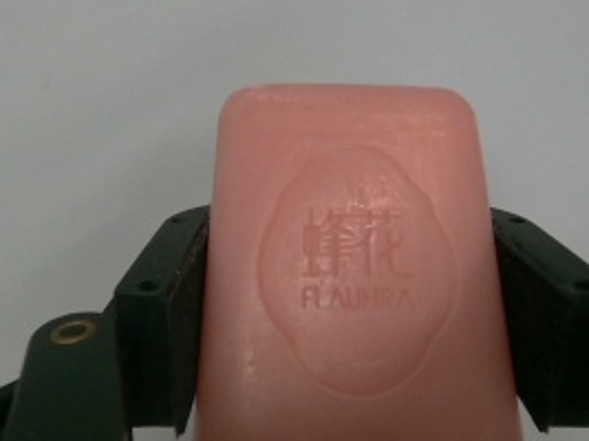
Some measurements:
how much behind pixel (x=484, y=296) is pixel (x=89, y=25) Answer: Approximately 3.7 inches
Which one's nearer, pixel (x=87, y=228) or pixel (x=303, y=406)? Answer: Pixel (x=303, y=406)
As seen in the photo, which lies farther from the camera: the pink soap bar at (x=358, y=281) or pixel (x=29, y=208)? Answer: Pixel (x=29, y=208)
